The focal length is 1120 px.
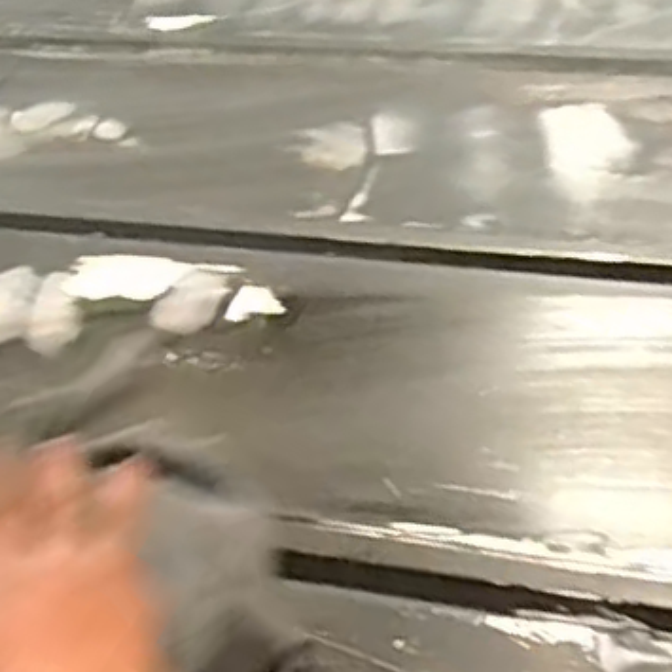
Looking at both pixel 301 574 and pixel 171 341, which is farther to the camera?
pixel 171 341

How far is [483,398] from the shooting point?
596mm

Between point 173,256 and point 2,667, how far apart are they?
1.008 feet

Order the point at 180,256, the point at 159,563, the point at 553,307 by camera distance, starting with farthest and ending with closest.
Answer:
the point at 180,256, the point at 553,307, the point at 159,563

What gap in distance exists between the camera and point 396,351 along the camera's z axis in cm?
63.4

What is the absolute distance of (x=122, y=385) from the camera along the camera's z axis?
2.054 feet

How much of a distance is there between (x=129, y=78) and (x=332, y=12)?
180 millimetres

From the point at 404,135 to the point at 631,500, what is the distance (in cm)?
32.3

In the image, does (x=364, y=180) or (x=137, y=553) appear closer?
(x=137, y=553)

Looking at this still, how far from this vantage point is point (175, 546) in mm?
526

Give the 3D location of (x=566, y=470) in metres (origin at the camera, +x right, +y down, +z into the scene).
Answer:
(0.113, 0.064, 0.562)

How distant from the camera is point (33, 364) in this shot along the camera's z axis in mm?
640

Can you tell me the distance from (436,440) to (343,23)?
438 millimetres

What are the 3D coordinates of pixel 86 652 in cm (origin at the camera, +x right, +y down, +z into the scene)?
(-10.1, 12.6, 47.6)

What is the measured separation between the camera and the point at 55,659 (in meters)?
0.467

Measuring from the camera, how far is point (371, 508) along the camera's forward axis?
1.829ft

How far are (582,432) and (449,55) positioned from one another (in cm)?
37.0

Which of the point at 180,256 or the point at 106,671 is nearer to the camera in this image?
the point at 106,671

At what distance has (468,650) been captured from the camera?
0.504 m

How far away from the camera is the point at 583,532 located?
54.1cm

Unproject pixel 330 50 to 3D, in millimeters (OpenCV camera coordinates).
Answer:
(-4, -224, 860)

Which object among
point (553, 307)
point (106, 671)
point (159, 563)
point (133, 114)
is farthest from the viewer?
point (133, 114)

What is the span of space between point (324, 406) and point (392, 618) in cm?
13.0
